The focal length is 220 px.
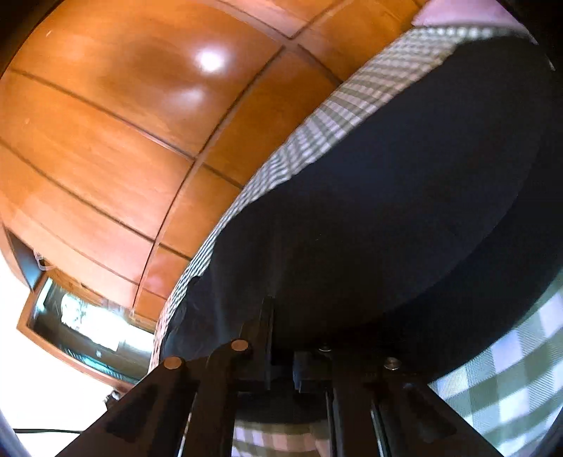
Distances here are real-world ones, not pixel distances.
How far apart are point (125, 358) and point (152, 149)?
12.745 ft

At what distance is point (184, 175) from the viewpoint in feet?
1.81

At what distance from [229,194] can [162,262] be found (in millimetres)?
451

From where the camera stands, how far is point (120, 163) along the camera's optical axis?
19.49 inches

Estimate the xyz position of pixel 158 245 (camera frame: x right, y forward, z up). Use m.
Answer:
(-0.461, 0.735, -0.006)

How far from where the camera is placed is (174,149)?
491 millimetres

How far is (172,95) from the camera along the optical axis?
1.274ft

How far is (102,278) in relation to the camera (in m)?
0.88

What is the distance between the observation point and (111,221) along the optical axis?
2.095 feet

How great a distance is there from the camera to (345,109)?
0.28m

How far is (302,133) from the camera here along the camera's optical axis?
37.0 cm

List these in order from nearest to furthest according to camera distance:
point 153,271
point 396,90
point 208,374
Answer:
point 208,374
point 396,90
point 153,271

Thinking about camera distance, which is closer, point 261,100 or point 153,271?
point 261,100

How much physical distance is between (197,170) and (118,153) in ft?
0.90

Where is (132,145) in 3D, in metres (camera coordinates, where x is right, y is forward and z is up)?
(-0.418, 0.463, 0.281)

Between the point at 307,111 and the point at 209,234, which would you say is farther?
the point at 209,234

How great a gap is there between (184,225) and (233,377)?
2.270ft
